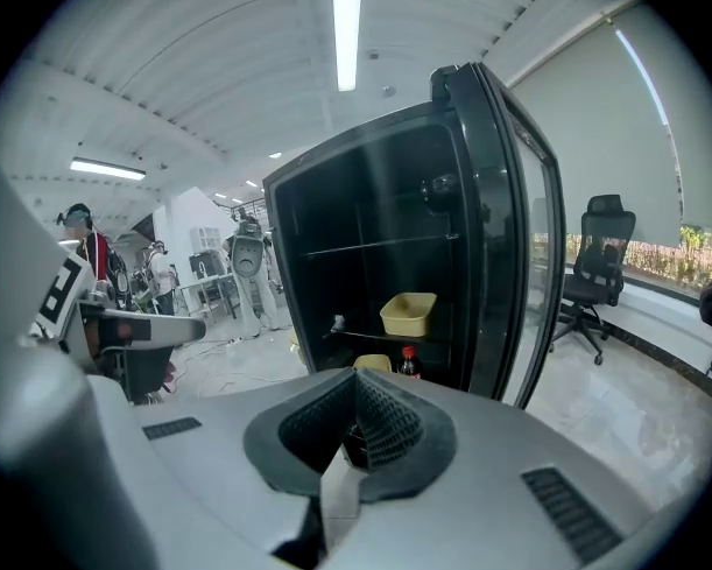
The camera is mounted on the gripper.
Is the cola bottle at x=409, y=364 or the surface at x=453, y=147 the nearer one?
=> the surface at x=453, y=147
What depth does the camera see the surface at x=279, y=378 at? (Unit: centimetres)
=> 117.9 centimetres
Say how much deeper the surface at x=288, y=267 sits than the surface at x=408, y=150. (Unit: centimetres)
=> 12.3 centimetres
If I'm looking through this camera, how far away is the surface at x=423, y=134? (Unit: centimetres)
=> 16.4 centimetres
